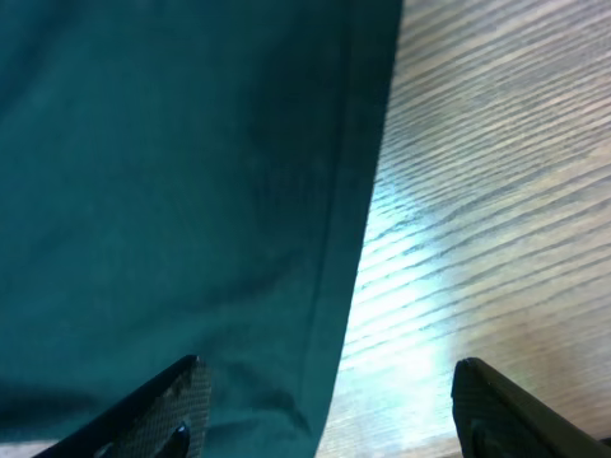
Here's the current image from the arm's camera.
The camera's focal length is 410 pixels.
Where along the depth axis is the surface at (x=391, y=24), counting from the camera (centimetres)? A rough figure will do. Return JSON.
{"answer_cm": 14}
How far is the surface at (x=309, y=290) from where the picture was taken (centimetres)? A rough figure will do. Return JSON.
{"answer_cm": 20}
Out of the surface at (x=605, y=99) and the surface at (x=589, y=393), which one is the farther away? Return JSON.
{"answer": "surface at (x=589, y=393)"}
What is the Euclidean distance between the surface at (x=589, y=393) and the surface at (x=309, y=290) (centimetres)? A rough figure will do. Return JSON.
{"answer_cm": 18}
